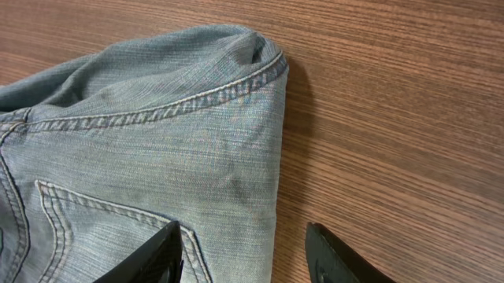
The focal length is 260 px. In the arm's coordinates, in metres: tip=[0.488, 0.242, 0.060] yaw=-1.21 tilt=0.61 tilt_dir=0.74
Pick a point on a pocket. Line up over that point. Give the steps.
Pocket: at (102, 229)
Spot straight below the gripper: (275, 210)
Gap right in the picture ≈ -0.134 m
Gap up in the picture ≈ -0.021 m
Picture right, in the arm's axes = (cos(yaw), sin(yaw)) = (cos(-1.21), sin(-1.21)) = (0.353, -0.936)
Picture up, in the arm's axes = (-sin(yaw), cos(yaw)) = (0.936, 0.353)
Move = gap right × picture right + gap up × picture up = -0.134 × (0.353, -0.936) + (-0.021) × (0.936, 0.353) = (-0.067, 0.118) m
Target = tip + move = (0.488, 0.242) + (-0.067, 0.118) = (0.421, 0.360) m
Length of the move = √((-0.067)² + 0.118²) = 0.136 m
Lined up already (within 0.02 m)? 0.136 ≥ 0.02, so no
